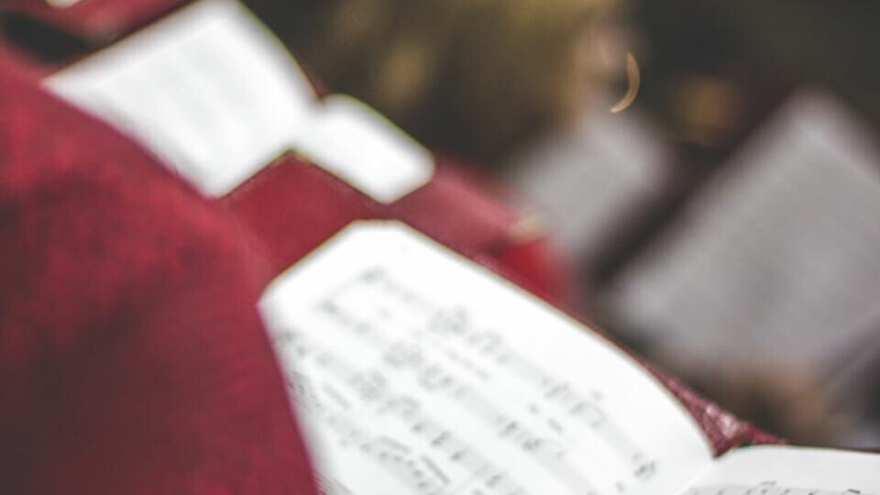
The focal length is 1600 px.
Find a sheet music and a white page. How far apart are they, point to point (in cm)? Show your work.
Sheet music: pixel (366, 149), depth ≈ 147.0 cm
White page: pixel (591, 177), depth ≈ 212.4 cm
Difference across the image ≈ 27.0 cm
Depth difference = 212.4 − 147.0 = 65.4 cm
Distance = √(difference across the image² + depth difference²) = √(27.0² + 65.4²) = 70.8 cm
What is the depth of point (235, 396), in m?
1.025
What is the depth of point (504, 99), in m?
2.030
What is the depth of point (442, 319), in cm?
118.2
